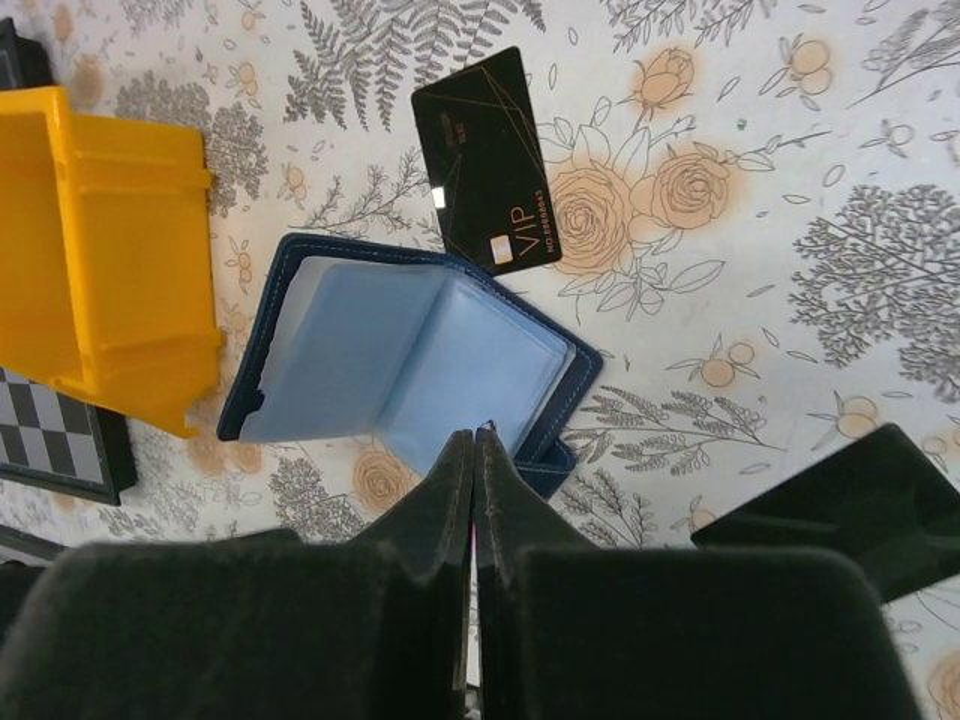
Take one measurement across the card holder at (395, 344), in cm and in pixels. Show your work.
Physical size: about 13.1 cm
Edge pixels: (254, 333), (585, 390)
Size in the image = sqrt((585 - 254)^2 + (390 - 333)^2) = 336 px
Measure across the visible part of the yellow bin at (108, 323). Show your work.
Physical size: about 13.9 cm
Edge pixels: (111, 117), (111, 408)
Size in the image = 408 - 117 = 291 px
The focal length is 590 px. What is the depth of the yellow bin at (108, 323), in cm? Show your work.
Depth = focal length * physical size / size in the image = 590 * 13.9 / 291 = 28.2 cm
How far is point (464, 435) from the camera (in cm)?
13.7
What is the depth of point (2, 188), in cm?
32.5
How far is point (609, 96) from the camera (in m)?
0.215
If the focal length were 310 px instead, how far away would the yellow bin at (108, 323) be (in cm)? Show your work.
Depth = focal length * physical size / size in the image = 310 * 13.9 / 291 = 14.8 cm
